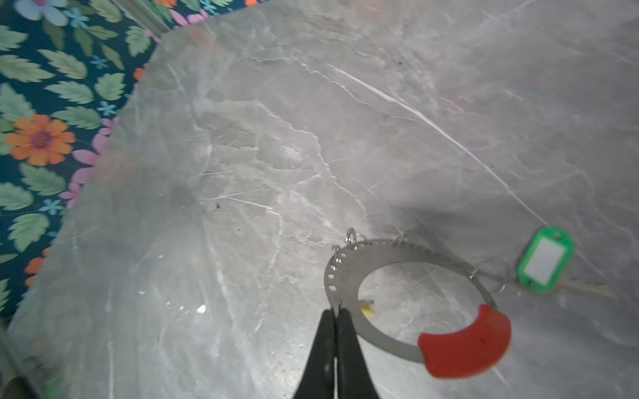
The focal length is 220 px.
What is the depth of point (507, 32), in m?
0.236
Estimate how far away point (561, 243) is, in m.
0.166
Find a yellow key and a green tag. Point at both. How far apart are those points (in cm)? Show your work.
Yellow key: pixel (367, 308), depth ≈ 20.2 cm
Green tag: pixel (546, 259), depth ≈ 16.7 cm
Gap across the image ≈ 13.7 cm
Depth gap = 20.2 − 16.7 = 3.5 cm
Total distance = √(gap across the image² + depth gap²) = √(13.7² + 3.5²) = 14.1 cm
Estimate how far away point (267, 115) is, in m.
0.338
